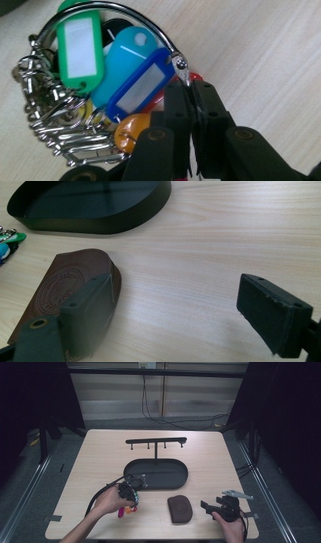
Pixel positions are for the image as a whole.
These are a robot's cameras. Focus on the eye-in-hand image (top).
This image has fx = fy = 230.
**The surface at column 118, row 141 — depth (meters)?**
0.092 meters from the camera.

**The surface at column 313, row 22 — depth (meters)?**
0.129 meters from the camera.

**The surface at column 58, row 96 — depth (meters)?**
0.096 meters from the camera.

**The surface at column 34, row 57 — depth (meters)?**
0.097 meters from the camera.

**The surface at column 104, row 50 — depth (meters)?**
0.107 meters from the camera.

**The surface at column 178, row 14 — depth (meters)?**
0.120 meters from the camera.

